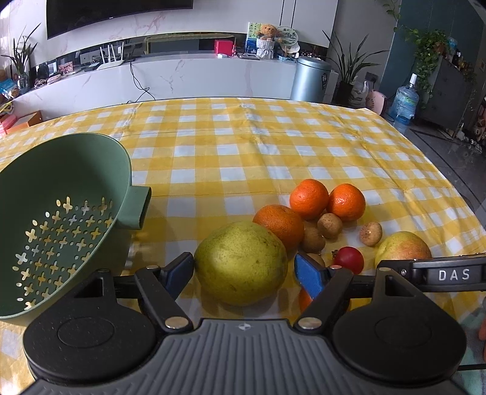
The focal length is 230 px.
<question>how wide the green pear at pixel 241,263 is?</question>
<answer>62 millimeters</answer>
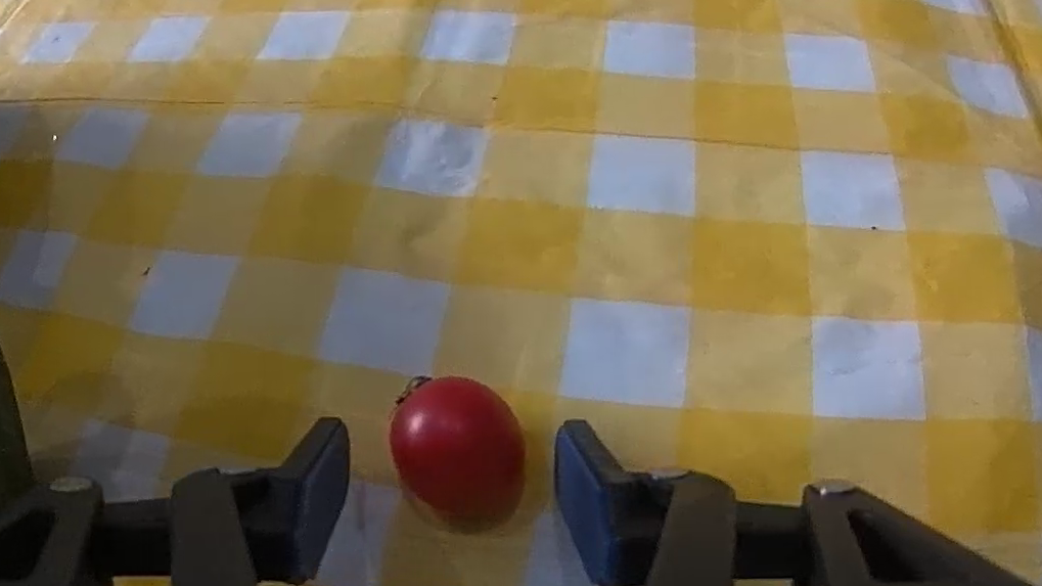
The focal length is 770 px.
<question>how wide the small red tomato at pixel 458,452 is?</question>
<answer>29 millimeters</answer>
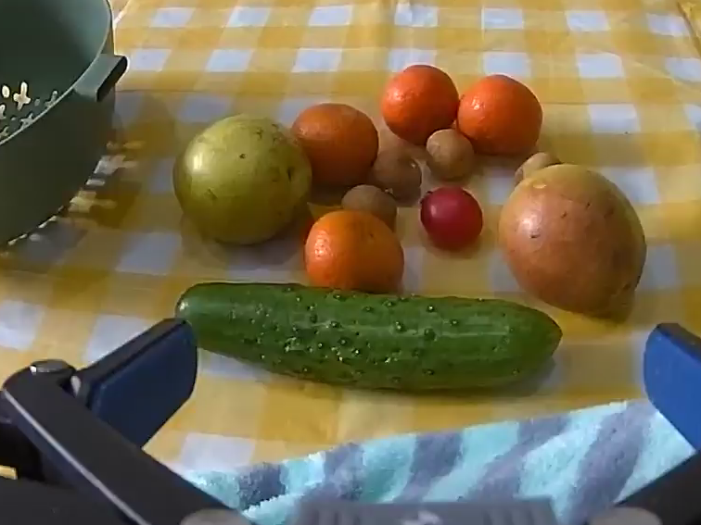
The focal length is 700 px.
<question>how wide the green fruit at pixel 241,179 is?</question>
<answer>64 millimeters</answer>
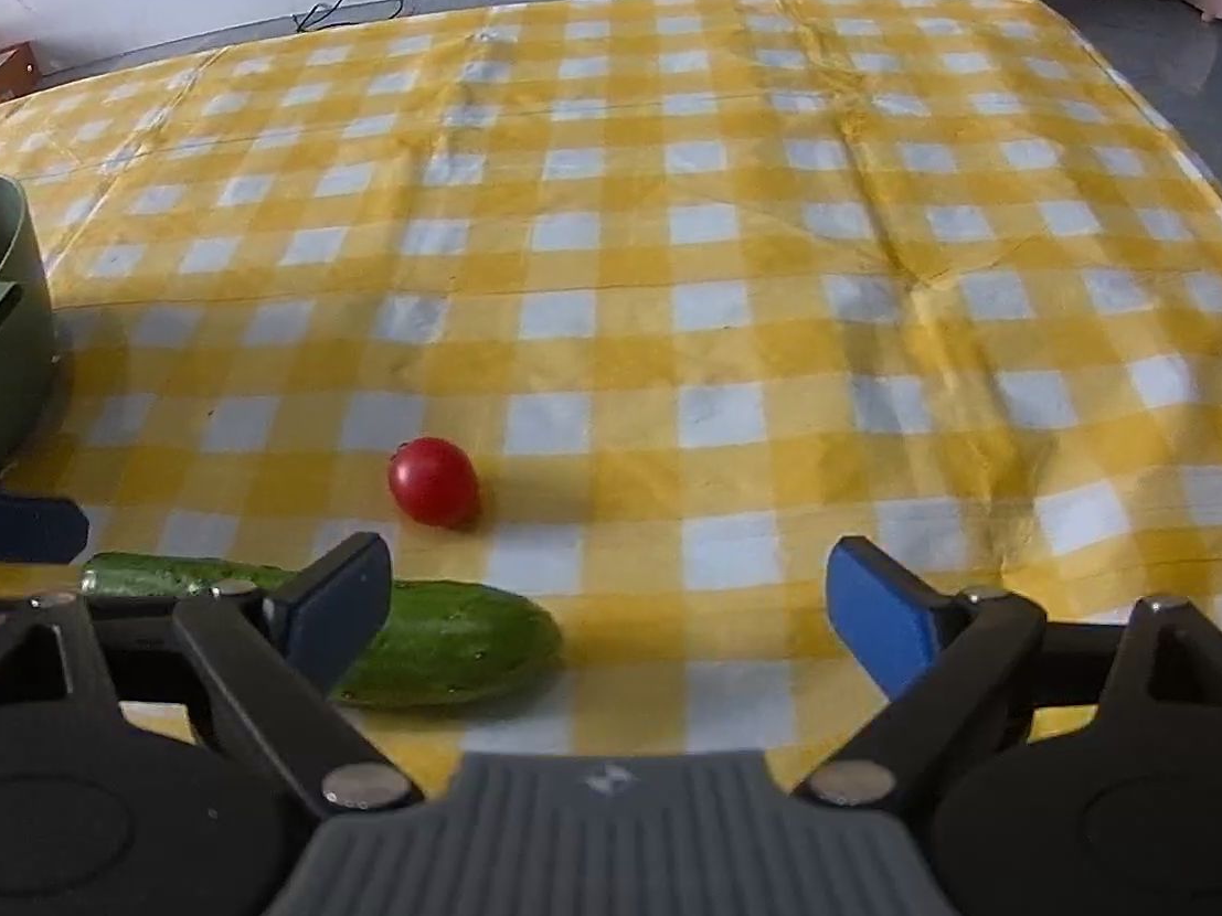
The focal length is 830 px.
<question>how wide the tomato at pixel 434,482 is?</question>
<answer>31 millimeters</answer>
